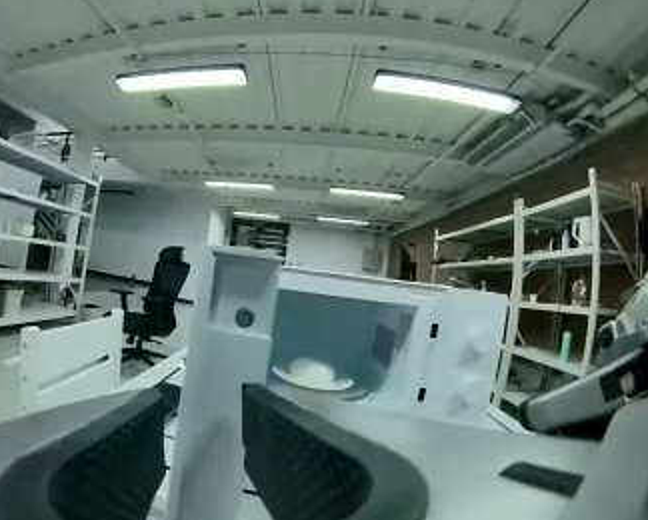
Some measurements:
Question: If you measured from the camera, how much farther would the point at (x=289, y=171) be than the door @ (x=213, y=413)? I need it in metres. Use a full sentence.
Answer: In this image, the point at (x=289, y=171) is behind the door @ (x=213, y=413) by roughly 4.76 m.

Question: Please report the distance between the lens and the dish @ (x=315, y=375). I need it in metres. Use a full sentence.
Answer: The camera sees the dish @ (x=315, y=375) at a depth of 0.55 m.

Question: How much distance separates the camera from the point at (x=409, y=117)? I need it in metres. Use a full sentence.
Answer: The point at (x=409, y=117) appears at a camera distance of 3.38 m.

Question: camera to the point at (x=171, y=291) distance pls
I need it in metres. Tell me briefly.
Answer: The depth of the point at (x=171, y=291) is 2.41 m.

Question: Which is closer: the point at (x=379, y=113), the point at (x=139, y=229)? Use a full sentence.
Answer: Looking at the point at (x=379, y=113) and the point at (x=139, y=229), the camera sits closer to the point at (x=379, y=113).

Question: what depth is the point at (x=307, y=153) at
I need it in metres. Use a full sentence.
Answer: In this image, the depth of the point at (x=307, y=153) is roughly 4.36 m.

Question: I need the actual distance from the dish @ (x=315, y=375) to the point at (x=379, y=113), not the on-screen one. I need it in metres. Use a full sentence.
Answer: Going straight from the dish @ (x=315, y=375) to the point at (x=379, y=113) covers 3.41 m.

